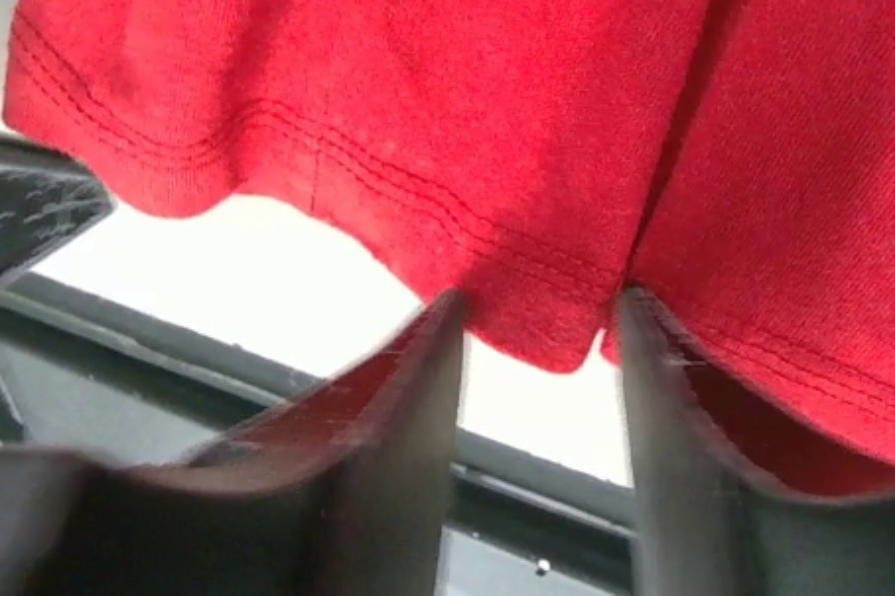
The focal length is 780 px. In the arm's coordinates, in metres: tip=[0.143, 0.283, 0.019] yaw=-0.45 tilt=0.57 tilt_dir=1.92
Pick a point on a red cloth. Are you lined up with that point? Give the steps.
Red cloth: pixel (781, 24)
Spot straight below the gripper: (540, 304)
Offset right in the image ≈ 0.037 m
Offset up in the image ≈ 0.058 m
Image right, in the arm's axes = (cos(yaw), sin(yaw)) = (cos(-0.45), sin(-0.45)) = (0.900, -0.435)
Image up, in the arm's axes = (-sin(yaw), cos(yaw)) = (0.435, 0.900)
Move = offset right · image right + offset up · image up = 0.037 · (0.900, -0.435) + 0.058 · (0.435, 0.900) = (0.059, 0.036) m
Target = tip + move = (0.143, 0.283) + (0.059, 0.036) = (0.202, 0.319) m
Length of the move = √(0.059² + 0.036²) = 0.069 m
Lined up (within 0.02 m)? 0.069 ≥ 0.02, so no
